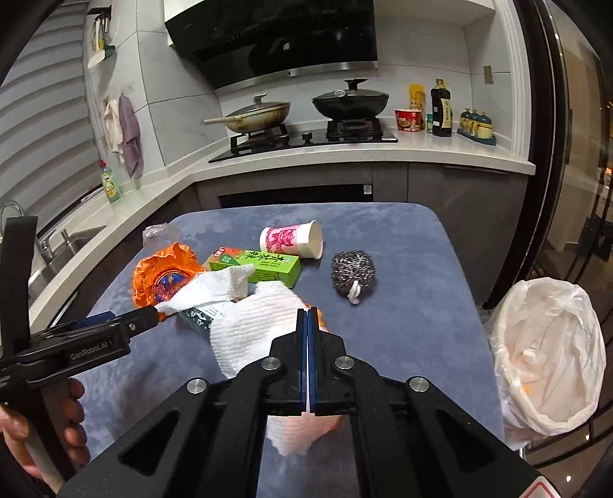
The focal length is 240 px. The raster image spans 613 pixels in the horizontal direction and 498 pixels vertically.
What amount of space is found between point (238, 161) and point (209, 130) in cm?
54.7

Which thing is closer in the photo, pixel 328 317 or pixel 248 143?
pixel 328 317

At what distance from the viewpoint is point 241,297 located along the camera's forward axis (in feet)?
0.86

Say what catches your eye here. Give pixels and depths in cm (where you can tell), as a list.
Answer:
- white paper towel [255, 326]
- steel scourer [353, 270]: 27.9 cm
- white-lined trash bin [552, 353]
- glass door [575, 172]
- blue table [414, 326]: 25.2 cm

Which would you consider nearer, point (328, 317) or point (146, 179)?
point (328, 317)

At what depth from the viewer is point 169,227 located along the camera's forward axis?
0.32m

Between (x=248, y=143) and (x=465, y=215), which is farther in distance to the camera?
(x=248, y=143)

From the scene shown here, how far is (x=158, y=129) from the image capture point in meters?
0.74

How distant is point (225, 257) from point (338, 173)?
51.9 cm

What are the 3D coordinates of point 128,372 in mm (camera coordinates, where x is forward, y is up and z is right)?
(229, -158, -247)

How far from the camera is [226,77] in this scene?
0.97m

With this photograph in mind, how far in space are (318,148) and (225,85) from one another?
0.81m

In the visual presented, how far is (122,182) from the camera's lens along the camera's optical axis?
884mm

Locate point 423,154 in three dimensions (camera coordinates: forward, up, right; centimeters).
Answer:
(62.5, 31.9, 35.9)

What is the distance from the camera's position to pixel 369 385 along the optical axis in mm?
70

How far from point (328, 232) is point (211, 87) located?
123.6 centimetres

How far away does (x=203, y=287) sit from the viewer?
0.25 m

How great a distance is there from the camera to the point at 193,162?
0.97 m
